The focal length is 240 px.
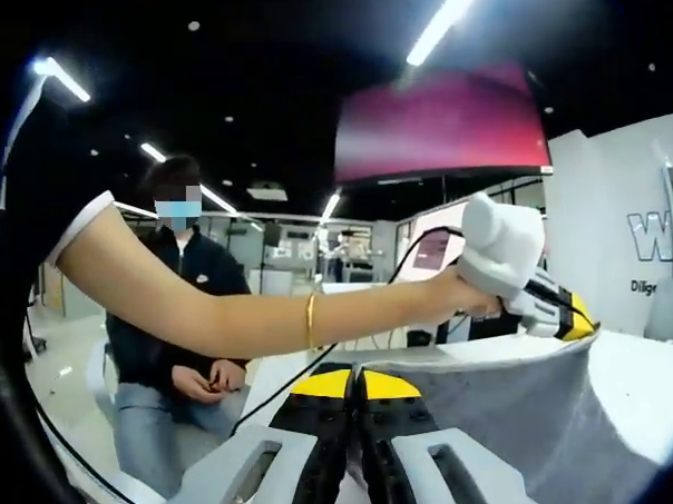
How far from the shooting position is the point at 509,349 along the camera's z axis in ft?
1.486

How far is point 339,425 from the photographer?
2.50 inches

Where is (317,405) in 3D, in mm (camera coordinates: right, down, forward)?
(-8, 58, 76)

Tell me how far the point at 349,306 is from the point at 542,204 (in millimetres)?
3662

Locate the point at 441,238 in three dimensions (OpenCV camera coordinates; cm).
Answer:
(28.7, -3.9, 60.0)

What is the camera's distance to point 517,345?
476 millimetres

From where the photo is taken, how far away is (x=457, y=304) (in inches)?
9.29

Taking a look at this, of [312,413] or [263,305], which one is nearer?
[312,413]

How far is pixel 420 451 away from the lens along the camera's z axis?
44 mm

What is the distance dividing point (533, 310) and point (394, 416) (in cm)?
24.6

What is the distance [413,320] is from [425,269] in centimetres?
41.7

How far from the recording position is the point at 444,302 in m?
0.242

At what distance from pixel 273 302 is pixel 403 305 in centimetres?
15.5

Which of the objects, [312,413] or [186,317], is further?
[186,317]

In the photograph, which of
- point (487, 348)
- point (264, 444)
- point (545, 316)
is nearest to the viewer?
point (264, 444)

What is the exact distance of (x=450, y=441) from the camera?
0.046 meters

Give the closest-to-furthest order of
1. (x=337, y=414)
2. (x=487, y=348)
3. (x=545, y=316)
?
(x=337, y=414), (x=545, y=316), (x=487, y=348)

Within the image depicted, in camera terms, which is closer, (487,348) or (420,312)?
(420,312)

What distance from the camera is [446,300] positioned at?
0.241 meters

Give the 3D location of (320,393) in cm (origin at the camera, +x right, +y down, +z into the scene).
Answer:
(-0.7, 5.9, 8.6)

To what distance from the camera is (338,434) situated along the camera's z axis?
0.059m

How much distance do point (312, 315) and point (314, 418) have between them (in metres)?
0.198

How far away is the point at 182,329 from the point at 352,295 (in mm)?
223
